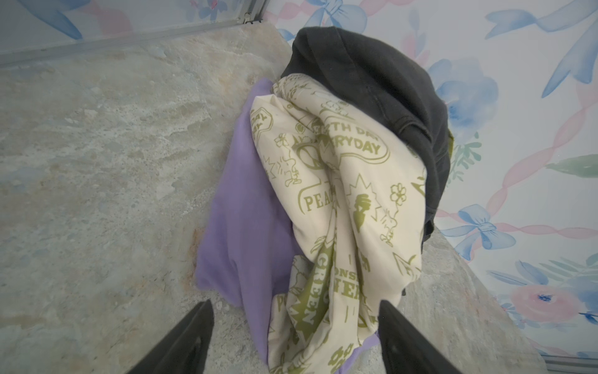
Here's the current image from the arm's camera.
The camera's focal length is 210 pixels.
Input: Is the soft lavender-purple T-shirt located at [239, 210] to the gripper's left or to its right?
Output: Left, no doubt.
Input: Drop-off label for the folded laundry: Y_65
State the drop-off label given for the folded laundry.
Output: Y_65
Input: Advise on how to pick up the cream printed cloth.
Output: Pinch a raised fold of it and lift slowly so the other fabrics aren't dragged along.
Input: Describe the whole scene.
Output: A crumpled pile of fabric sits on a mottled beige-grey surface, with a cream cloth printed in green lying over a purple one and a dark grey piece at the top. Behind it is a pale covering patterned with flowers, blue bows and pink ribbons. Two dark, blurry gripper fingers show at the bottom edge.
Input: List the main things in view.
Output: Purple cloth, cream printed cloth, dark grey cloth, floral-patterned covering, gripper fingers
